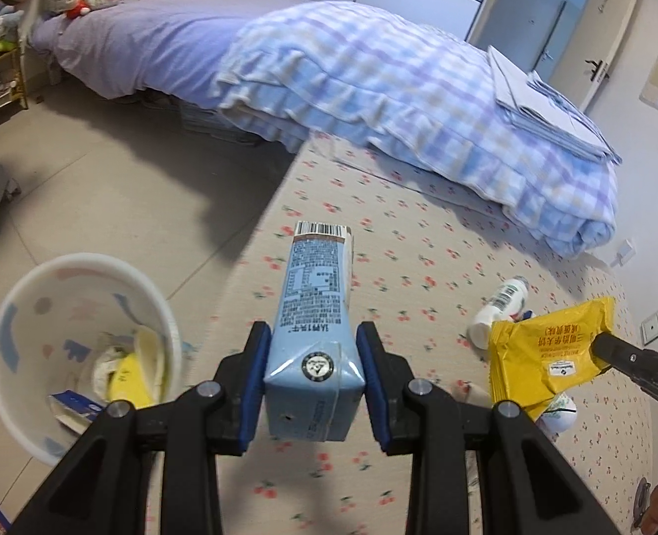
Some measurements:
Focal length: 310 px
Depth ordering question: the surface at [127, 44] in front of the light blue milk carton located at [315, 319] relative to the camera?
No
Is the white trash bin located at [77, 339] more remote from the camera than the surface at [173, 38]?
No
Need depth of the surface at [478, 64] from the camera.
Roughly 36.9 cm from the viewpoint.
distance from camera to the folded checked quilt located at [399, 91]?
I'd estimate 35.8 cm.
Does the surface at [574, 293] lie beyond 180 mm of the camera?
Yes
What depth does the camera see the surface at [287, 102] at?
Around 40.4 cm.
